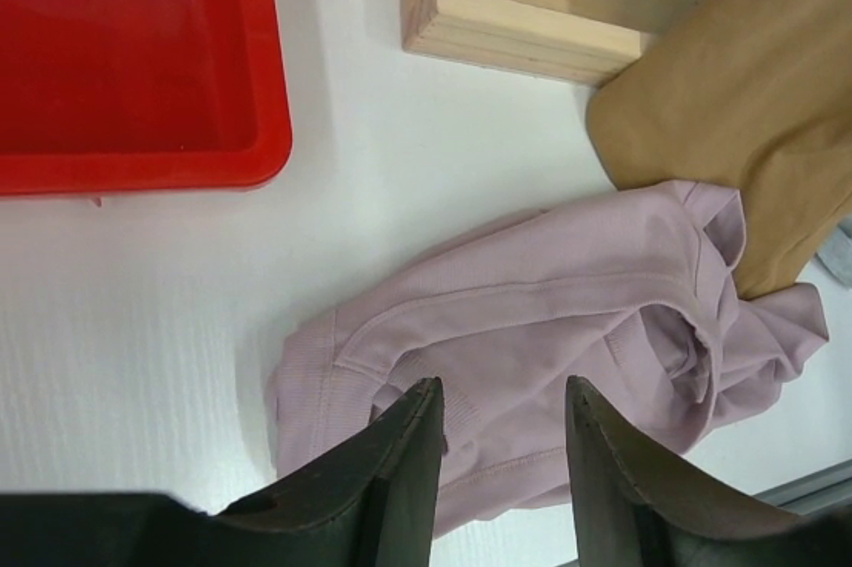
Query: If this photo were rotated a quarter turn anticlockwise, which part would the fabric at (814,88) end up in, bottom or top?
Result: top
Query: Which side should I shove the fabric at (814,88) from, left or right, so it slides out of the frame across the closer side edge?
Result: left
